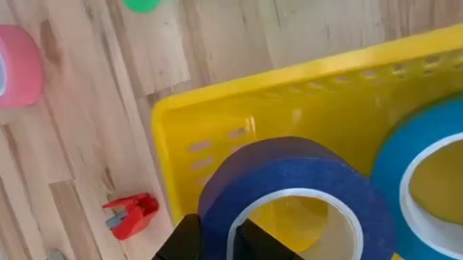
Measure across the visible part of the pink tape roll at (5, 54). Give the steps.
True span ≈ 6.1 cm
Edge pixels: (6, 25), (6, 107)
Span in pixels = 107 − 25 = 82 px
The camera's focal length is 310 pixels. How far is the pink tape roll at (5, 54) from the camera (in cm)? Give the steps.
Depth = focal length × true span ÷ span in pixels = 310 × 6.1 ÷ 82 = 23.1 cm
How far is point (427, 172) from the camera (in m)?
0.118
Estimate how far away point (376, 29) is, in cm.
11.8
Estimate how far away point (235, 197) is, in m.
0.100
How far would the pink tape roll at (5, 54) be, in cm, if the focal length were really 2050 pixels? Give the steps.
Depth = focal length × true span ÷ span in pixels = 2050 × 6.1 ÷ 82 = 152.5 cm
